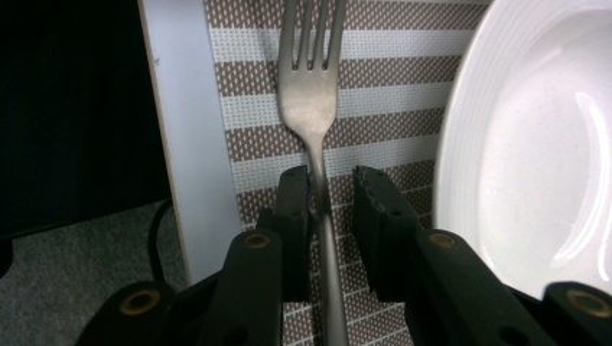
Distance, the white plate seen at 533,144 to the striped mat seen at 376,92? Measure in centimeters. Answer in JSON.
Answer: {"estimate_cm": 9.1}
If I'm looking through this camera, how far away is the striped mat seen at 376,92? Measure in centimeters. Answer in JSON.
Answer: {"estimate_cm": 12.7}
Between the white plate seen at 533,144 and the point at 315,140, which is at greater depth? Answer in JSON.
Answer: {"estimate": "white plate seen at 533,144"}
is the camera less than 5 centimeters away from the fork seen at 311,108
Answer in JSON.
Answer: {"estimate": false}
